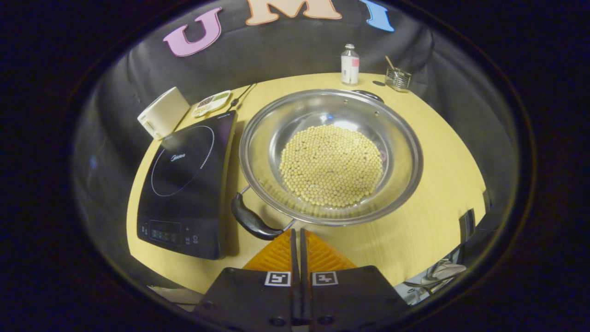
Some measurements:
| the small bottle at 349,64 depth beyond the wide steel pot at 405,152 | 16.2 centimeters |
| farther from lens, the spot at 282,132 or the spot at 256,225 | the spot at 282,132 |
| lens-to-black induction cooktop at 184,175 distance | 22.2 centimeters |
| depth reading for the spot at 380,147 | 23.4 centimeters |
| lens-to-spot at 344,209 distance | 19.9 centimeters |
